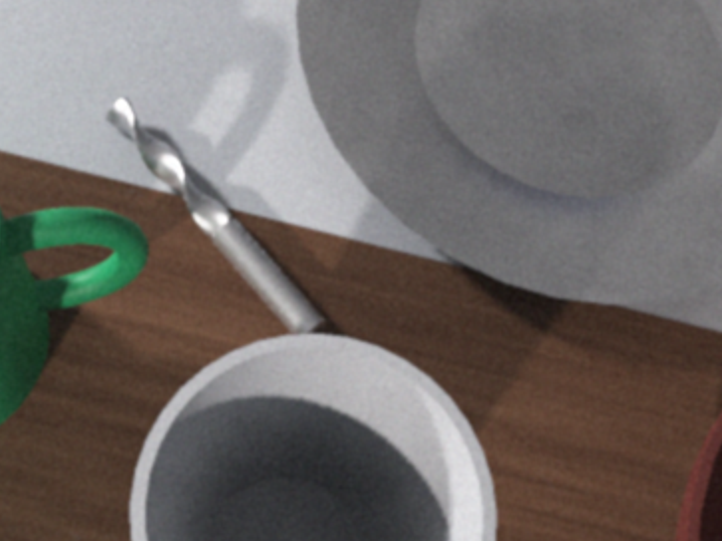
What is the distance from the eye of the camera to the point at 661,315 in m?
0.34

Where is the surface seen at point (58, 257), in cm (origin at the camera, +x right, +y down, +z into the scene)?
(-10.4, -0.4, 31.1)

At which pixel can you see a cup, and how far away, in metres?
(313, 518), 0.285 metres

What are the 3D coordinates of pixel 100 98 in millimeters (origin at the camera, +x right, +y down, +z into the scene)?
(-95, -63, 338)

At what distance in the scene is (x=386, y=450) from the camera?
23.9cm

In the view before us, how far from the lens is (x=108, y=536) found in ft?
0.91

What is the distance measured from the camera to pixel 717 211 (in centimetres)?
34.4

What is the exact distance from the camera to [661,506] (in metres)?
0.31

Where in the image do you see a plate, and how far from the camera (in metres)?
(579,74), 0.368 metres

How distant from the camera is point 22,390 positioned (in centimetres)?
28.4

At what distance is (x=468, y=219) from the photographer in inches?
12.84

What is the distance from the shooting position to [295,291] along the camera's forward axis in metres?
0.31
